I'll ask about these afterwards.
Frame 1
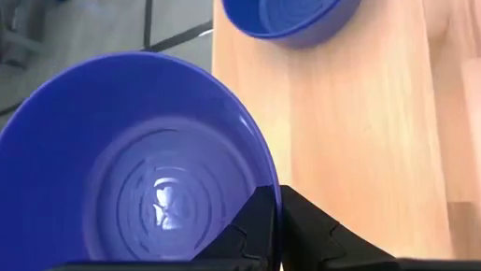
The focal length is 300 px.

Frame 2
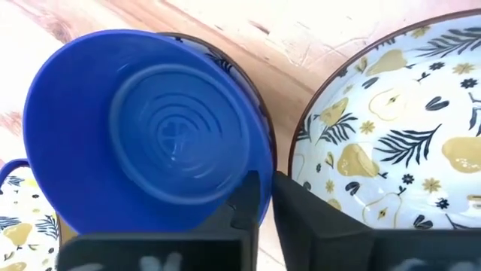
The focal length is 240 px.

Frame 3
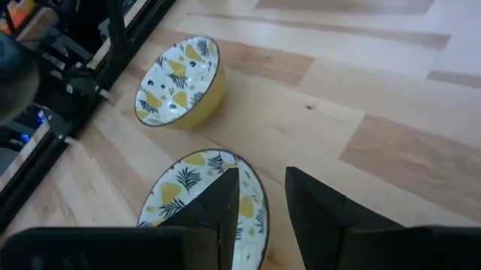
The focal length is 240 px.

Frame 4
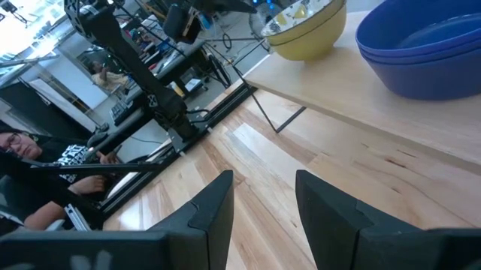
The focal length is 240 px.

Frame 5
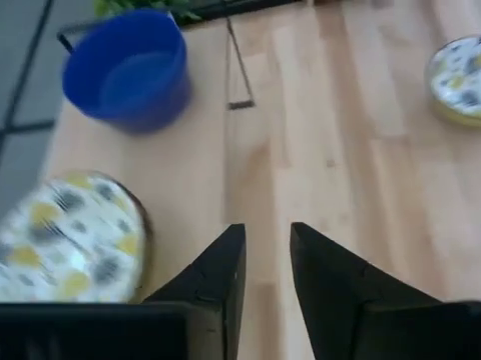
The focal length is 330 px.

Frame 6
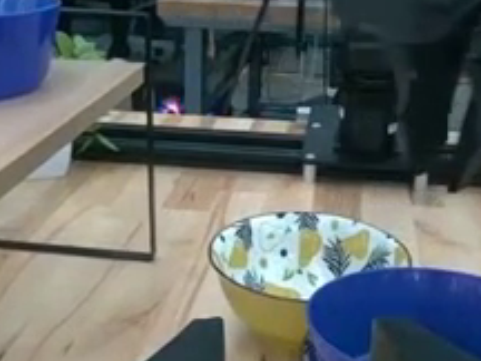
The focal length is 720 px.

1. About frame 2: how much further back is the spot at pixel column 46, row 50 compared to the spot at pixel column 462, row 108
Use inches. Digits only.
4.3
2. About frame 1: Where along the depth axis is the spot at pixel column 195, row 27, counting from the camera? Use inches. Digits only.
77.6
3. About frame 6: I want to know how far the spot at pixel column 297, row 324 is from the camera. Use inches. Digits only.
15.6
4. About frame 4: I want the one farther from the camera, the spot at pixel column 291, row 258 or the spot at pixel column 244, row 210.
spot at pixel column 244, row 210
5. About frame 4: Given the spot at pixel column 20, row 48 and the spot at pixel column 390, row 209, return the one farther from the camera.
spot at pixel column 20, row 48
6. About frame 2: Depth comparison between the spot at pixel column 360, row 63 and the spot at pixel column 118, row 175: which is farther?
spot at pixel column 118, row 175
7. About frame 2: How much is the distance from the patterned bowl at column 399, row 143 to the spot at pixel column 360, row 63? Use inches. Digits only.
2.6
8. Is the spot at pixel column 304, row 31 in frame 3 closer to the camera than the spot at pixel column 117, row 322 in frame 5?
no
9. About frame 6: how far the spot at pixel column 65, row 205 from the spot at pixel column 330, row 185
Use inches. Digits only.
9.9
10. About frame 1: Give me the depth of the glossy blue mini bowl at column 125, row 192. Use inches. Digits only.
5.7
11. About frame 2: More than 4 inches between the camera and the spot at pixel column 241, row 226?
no
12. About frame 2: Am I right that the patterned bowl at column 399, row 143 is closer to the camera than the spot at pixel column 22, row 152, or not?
yes
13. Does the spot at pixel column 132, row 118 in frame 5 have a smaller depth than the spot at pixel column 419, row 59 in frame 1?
no
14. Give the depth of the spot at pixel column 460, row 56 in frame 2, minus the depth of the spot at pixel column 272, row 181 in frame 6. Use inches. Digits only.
-24.5
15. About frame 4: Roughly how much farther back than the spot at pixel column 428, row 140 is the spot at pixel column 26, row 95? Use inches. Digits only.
134.0
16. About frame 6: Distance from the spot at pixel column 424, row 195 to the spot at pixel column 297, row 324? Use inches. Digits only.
13.2
